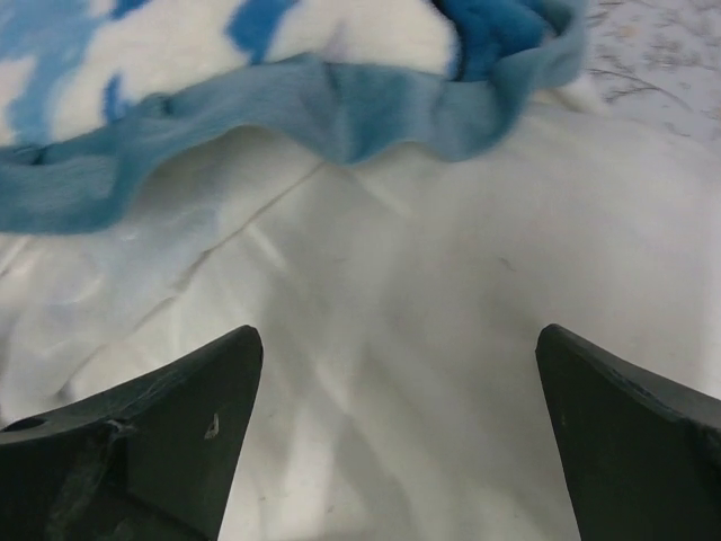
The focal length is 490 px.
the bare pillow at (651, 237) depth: 15.4 centimeters
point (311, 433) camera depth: 15.8 centimeters
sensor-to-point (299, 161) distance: 18.4 centimeters
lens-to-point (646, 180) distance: 16.1 centimeters
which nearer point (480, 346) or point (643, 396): point (643, 396)
